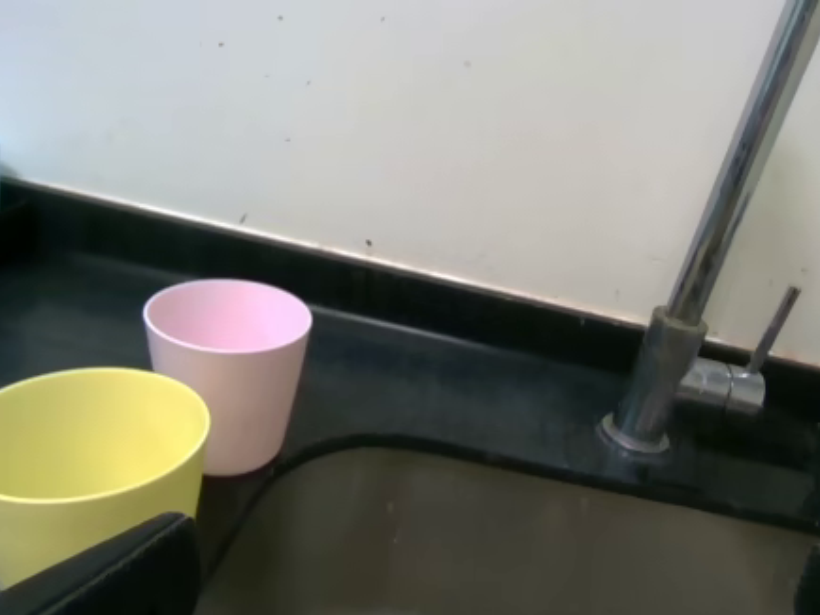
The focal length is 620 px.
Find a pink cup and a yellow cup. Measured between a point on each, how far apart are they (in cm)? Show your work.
Pink cup: at (227, 327), depth ≈ 33.6 cm
Yellow cup: at (72, 453), depth ≈ 24.8 cm
Difference in the image plane ≈ 5.9 cm
Depth difference = 33.6 − 24.8 = 8.8 cm
Straight-line distance = √(difference in the image plane² + depth difference²) = √(5.9² + 8.8²) = 10.6 cm
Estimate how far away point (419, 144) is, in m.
0.467
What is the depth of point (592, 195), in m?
0.479
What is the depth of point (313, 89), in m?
0.452
